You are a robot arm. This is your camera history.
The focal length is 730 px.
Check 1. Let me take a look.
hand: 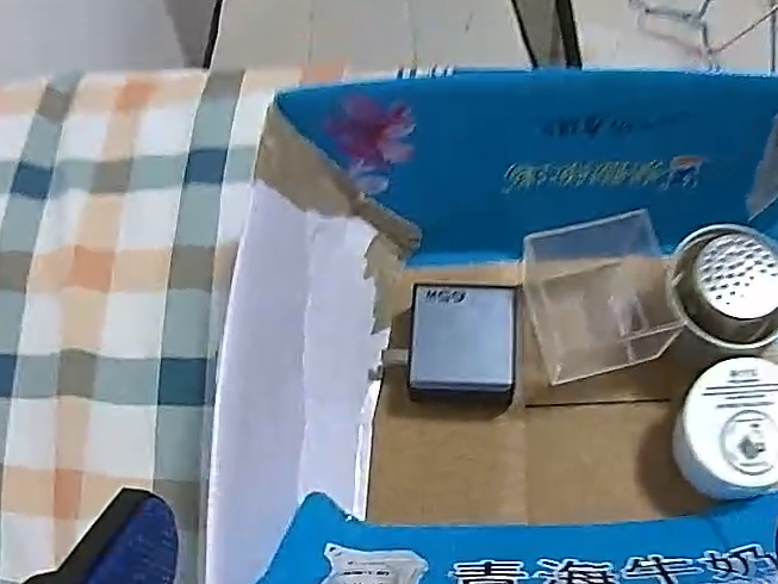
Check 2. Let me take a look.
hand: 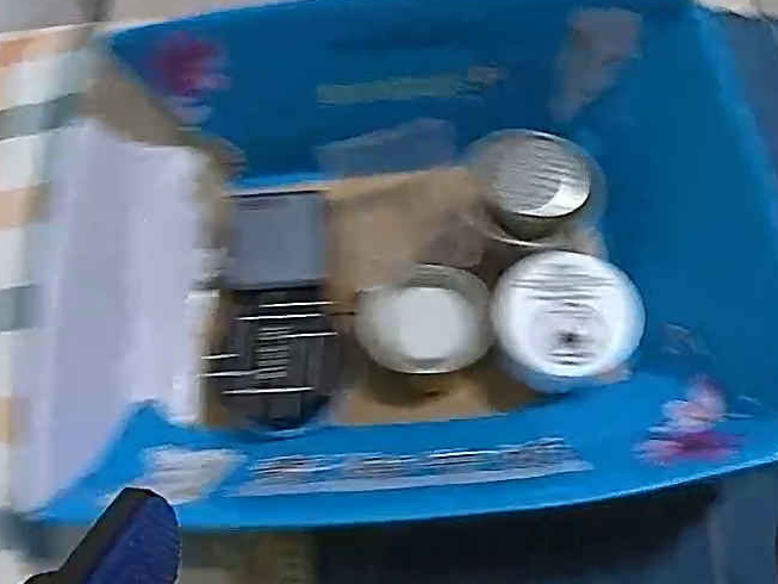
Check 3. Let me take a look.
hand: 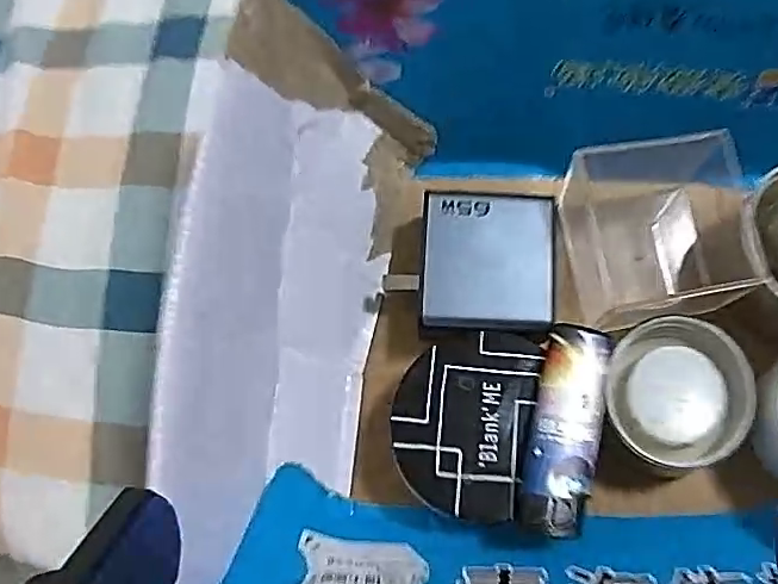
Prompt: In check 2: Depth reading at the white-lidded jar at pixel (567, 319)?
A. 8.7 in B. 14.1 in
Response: B.

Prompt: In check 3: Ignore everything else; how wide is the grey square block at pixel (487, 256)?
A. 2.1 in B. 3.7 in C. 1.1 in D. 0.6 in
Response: A.

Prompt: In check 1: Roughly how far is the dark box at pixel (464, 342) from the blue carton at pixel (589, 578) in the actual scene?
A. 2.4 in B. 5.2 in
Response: B.

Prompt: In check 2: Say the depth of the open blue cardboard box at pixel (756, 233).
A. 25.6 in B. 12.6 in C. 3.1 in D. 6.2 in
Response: B.

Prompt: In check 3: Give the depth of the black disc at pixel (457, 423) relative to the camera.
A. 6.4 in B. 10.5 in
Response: B.

